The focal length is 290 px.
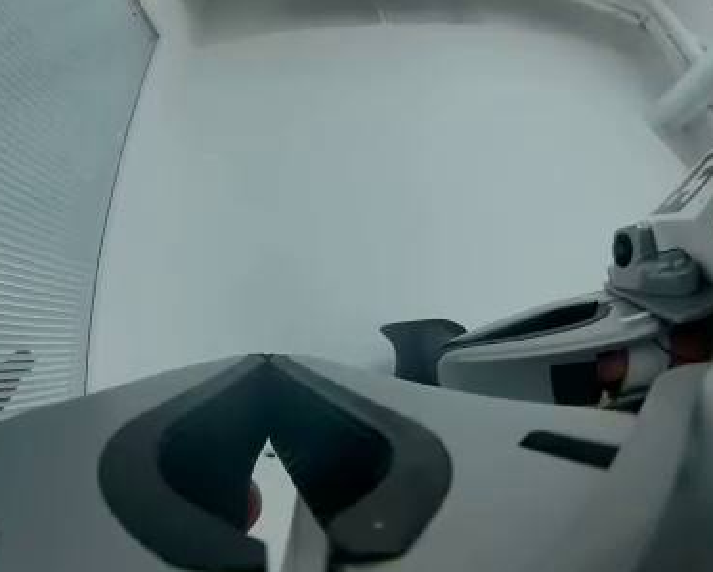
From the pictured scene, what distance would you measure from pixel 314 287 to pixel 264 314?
0.180 m

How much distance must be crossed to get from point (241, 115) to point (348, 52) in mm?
581

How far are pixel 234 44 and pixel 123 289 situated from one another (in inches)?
47.16

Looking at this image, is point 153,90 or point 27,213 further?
point 153,90

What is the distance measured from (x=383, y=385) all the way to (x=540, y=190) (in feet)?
4.267

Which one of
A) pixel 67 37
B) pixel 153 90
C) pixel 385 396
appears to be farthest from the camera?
pixel 153 90

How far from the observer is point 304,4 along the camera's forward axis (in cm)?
101.8

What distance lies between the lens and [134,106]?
2.379 feet

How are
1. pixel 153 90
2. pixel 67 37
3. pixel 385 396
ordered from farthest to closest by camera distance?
pixel 153 90
pixel 67 37
pixel 385 396

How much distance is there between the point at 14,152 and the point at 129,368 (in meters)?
0.737

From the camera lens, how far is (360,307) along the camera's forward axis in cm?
95.8

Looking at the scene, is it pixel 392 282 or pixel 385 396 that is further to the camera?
pixel 392 282

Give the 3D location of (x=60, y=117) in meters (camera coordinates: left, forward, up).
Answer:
(0.779, 0.417, 0.414)

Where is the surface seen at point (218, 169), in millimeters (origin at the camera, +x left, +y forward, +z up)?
(485, 889, 409)

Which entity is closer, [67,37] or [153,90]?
[67,37]

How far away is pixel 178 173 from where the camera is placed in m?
0.848

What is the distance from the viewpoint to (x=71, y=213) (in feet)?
1.758

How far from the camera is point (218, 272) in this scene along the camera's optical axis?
0.872 meters

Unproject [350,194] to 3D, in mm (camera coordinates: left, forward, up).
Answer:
(12, 972, 313)

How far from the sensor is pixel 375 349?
95.9 centimetres

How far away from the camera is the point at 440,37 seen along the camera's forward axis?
1098mm

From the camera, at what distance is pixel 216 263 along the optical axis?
0.872 metres

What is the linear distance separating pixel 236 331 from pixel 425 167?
0.876 m
